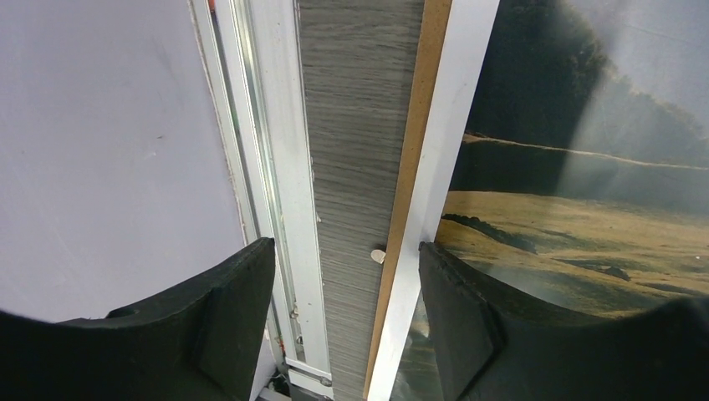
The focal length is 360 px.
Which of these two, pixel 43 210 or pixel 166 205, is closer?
pixel 43 210

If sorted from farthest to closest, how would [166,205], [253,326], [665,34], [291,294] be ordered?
[291,294] → [166,205] → [253,326] → [665,34]

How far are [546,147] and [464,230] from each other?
0.044m

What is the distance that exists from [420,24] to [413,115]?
29 millimetres

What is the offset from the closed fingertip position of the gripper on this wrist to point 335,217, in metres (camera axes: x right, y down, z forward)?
(-0.006, -0.011, 0.017)

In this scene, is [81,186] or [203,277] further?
[81,186]

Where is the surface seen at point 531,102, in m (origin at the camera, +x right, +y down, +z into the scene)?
(0.054, -0.031, 0.109)

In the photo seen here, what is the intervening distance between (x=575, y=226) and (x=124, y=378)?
13.2 centimetres

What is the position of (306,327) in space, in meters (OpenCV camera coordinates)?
(-0.035, 0.090, 0.261)

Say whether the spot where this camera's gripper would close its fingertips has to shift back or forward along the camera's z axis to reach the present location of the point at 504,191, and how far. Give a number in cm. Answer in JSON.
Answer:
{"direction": "back", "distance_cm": 2.2}

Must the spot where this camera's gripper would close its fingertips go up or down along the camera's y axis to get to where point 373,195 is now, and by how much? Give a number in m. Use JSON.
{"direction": "up", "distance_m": 0.021}

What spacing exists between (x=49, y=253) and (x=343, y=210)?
0.126m

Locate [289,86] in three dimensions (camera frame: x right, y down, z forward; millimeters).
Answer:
(-28, -50, 156)

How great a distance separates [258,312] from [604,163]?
4.79 inches

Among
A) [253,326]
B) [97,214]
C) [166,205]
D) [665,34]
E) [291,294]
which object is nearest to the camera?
[665,34]

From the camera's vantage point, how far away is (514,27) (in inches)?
3.97

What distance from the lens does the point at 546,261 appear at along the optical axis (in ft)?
0.444

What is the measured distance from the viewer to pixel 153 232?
7.85 inches

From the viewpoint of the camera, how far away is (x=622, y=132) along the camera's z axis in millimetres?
104

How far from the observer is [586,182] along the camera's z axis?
0.115 metres

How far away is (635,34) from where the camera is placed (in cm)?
9.1

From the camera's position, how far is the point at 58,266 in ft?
0.511

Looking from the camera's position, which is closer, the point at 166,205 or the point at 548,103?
the point at 548,103

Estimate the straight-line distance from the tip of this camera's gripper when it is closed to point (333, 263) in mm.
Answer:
38

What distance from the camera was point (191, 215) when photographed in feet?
0.733

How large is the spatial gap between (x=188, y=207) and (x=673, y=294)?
0.234 metres

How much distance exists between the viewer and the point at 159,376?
6.1cm
